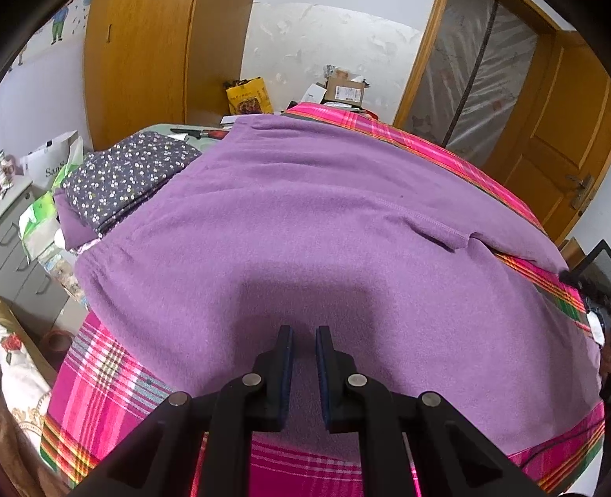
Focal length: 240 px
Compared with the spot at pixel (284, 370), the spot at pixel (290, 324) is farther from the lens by 4.4 centimeters.
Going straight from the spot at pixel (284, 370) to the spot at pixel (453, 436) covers 6.6 centimeters.
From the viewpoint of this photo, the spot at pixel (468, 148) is 138.7 centimeters away.
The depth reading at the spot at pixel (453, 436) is 4.4 centimeters.
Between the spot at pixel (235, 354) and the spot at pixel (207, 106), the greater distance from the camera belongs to the spot at pixel (207, 106).
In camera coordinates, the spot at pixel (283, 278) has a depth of 14.5 centimeters.
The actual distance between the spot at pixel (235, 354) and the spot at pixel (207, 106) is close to 127.7 centimeters.
